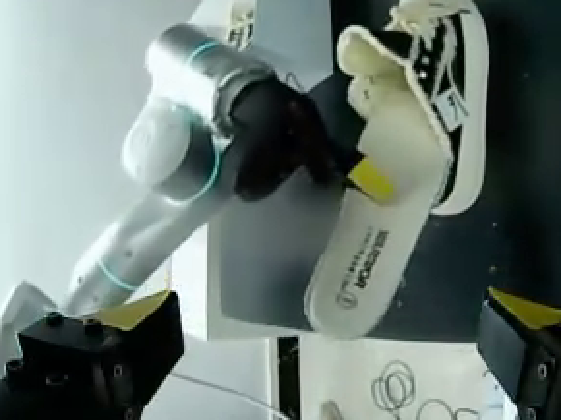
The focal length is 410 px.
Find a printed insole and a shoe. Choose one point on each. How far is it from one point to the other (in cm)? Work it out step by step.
Printed insole: at (358, 271), depth ≈ 32.2 cm
Shoe: at (432, 49), depth ≈ 37.0 cm
Difference in the image plane ≈ 20.7 cm
Depth difference = 37.0 - 32.2 = 4.8 cm
Total distance = √(difference in the image plane² + depth difference²) = √(20.7² + 4.8²) = 21.2 cm
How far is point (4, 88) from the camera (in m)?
1.246
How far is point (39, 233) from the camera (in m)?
1.262
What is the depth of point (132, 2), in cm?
164.7
